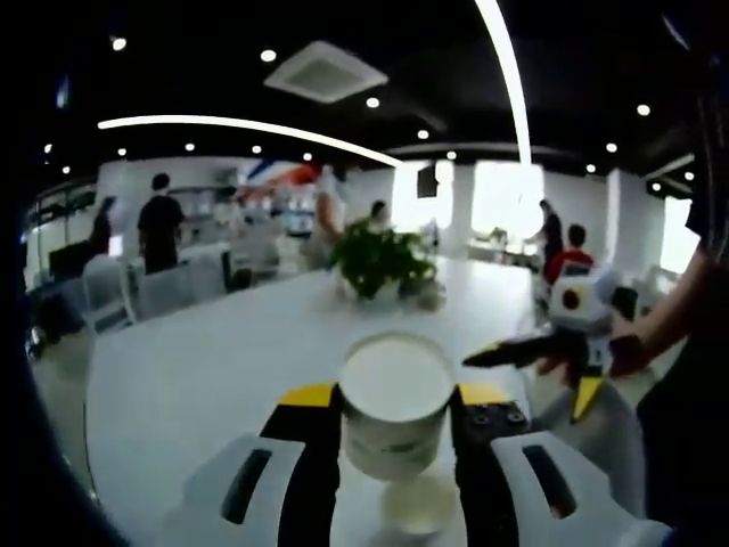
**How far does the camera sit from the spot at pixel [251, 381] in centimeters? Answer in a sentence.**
The z-distance from the camera to the spot at pixel [251, 381] is 45 centimeters.

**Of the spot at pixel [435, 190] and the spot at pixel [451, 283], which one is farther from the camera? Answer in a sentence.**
Between the spot at pixel [451, 283] and the spot at pixel [435, 190], the more distant from the lens is the spot at pixel [435, 190].

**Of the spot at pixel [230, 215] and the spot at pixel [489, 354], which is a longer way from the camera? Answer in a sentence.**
Depth comparison of the spot at pixel [230, 215] and the spot at pixel [489, 354]: the farther is the spot at pixel [230, 215].

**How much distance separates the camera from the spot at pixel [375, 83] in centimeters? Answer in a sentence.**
The range from the camera to the spot at pixel [375, 83] is 185 centimeters.

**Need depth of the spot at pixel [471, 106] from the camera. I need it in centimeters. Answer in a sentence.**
The z-distance from the camera to the spot at pixel [471, 106] is 288 centimeters.

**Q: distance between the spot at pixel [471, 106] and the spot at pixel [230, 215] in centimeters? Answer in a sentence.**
As the crow flies, the spot at pixel [471, 106] to the spot at pixel [230, 215] is 423 centimeters.

